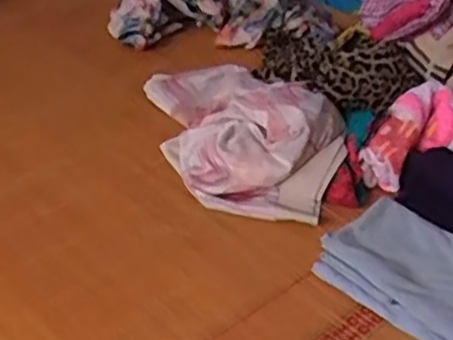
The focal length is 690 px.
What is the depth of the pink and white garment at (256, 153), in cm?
86.3
